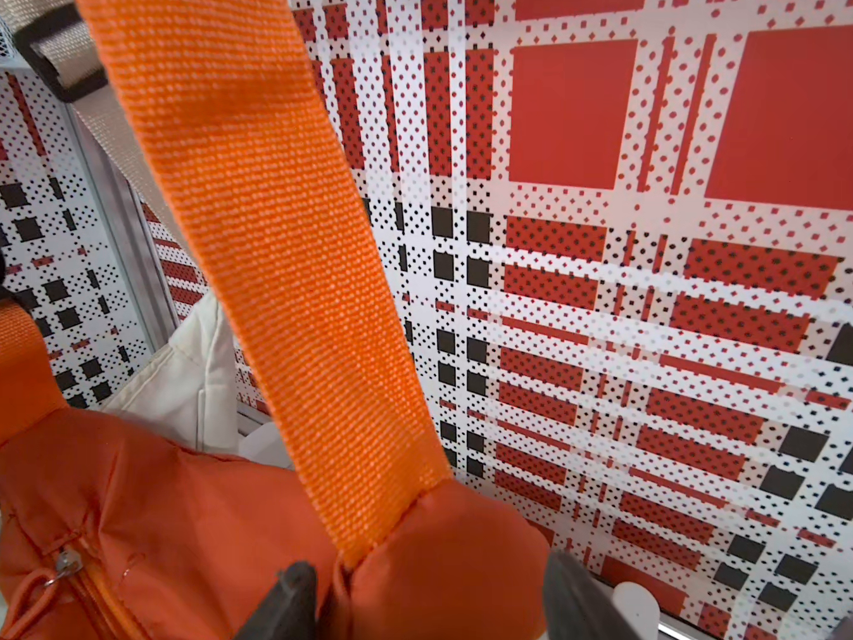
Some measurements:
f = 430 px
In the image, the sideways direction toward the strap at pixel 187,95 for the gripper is left.
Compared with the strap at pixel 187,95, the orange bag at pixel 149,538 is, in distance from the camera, farther.
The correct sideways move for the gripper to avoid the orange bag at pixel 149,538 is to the right.
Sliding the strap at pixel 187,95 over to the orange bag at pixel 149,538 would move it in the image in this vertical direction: down.
